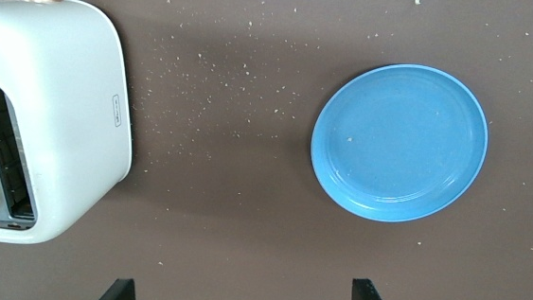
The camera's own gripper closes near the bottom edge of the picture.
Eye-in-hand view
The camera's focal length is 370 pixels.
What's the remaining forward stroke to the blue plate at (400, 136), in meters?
0.278 m
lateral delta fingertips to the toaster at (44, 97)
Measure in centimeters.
17.7 cm left
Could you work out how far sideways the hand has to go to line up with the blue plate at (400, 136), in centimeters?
16.8 cm right
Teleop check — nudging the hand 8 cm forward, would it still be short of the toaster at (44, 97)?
yes
